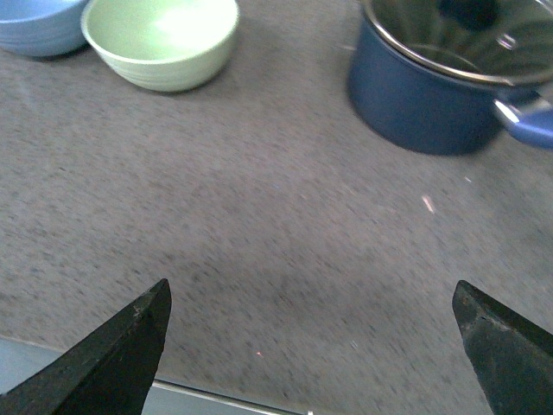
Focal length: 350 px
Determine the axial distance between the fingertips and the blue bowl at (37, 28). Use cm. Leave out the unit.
26.1
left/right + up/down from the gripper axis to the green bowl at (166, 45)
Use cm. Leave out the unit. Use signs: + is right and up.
-12.6, 4.1
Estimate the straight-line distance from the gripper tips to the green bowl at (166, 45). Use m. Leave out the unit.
0.351
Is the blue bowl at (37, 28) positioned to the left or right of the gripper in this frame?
left
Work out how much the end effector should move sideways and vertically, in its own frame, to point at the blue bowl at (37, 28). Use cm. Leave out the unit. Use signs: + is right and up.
-21.7, 5.9
